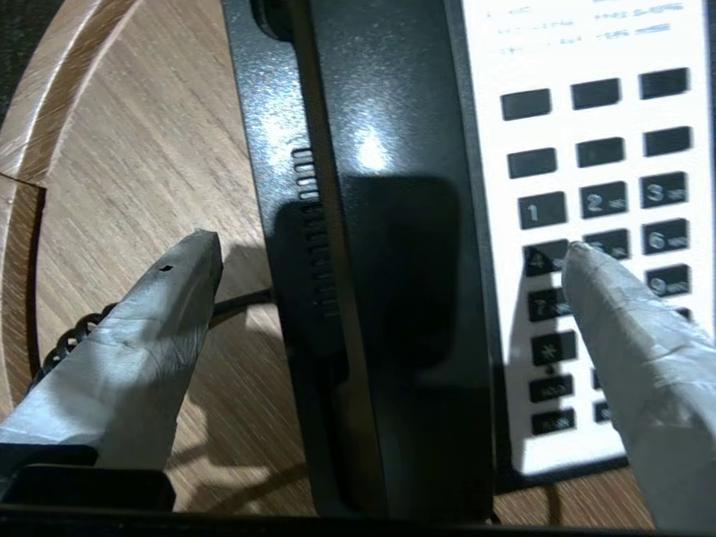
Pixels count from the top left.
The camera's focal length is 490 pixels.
Question: In this image, is the phone handset at (391, 299) over 8 in away from the camera?
(A) Yes
(B) No
Answer: B

Question: How far would I have to move to get from the phone handset at (391, 299) to the desk at (115, 165) in a straight line?
(A) 7.3 in
(B) 5.2 in
(C) 3.7 in
(D) 10.2 in
Answer: B

Question: Estimate depth: the desk at (115, 165).
(A) 15.3 in
(B) 7.3 in
Answer: B

Question: Tell me the depth offset from the spot at pixel (81, 432) to the spot at pixel (637, 247).
(A) 0.7 in
(B) 2.9 in
(C) 0.4 in
(D) 1.5 in
Answer: B

Question: In this picture, how far from the camera is the keys at (603, 202)?
(A) 3.1 in
(B) 5.8 in
(C) 10.7 in
Answer: B

